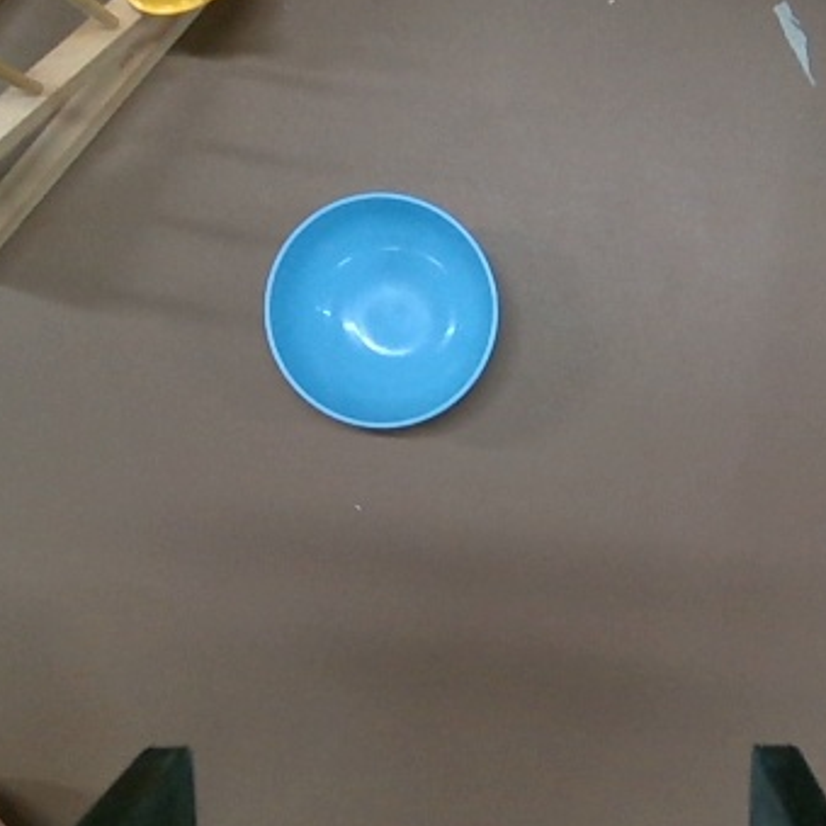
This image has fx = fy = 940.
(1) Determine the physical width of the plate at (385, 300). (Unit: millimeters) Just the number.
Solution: 134
